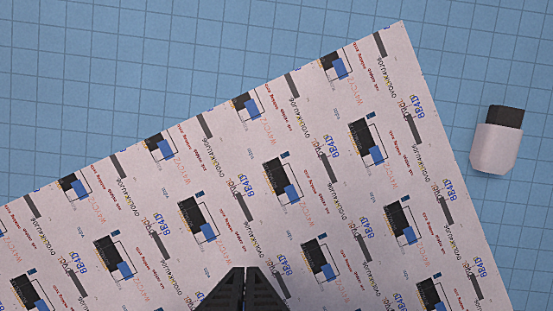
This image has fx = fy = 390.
What's the distance to the spot at pixel <519, 187> from the camera position? 240 mm
What's the z-distance of the plug at <497, 140> from the camera? 216 mm
Give me the depth of the spot at pixel <88, 159>. 225 mm
how about the spot at pixel <260, 206>, is it farther than 340 mm from the camera no
What depth does the camera see the spot at pixel <282, 92> at? 224 mm
If you measured straight from the plug at <497, 140> to the spot at pixel <409, 275> with a ruler, what would you get? 97 mm
